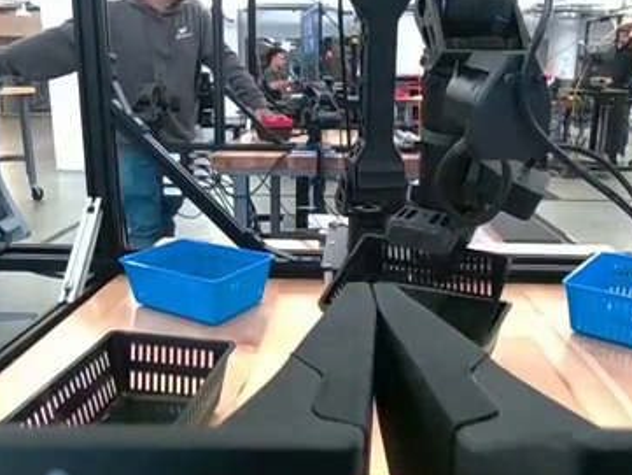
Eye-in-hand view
Of the point at 466,407 and the point at 361,174, the one farther from the camera is the point at 361,174.
The estimated depth of the point at 116,318 from the camera is 0.668 metres.
The point at 459,97 is at a depth of 0.418 metres.
The z-distance from the camera to the point at 389,144 is 0.714 metres.
From the lens, the point at 280,249 is about 0.856 metres away.
The point at 13,20 lies at roughly 4.678 metres from the camera.
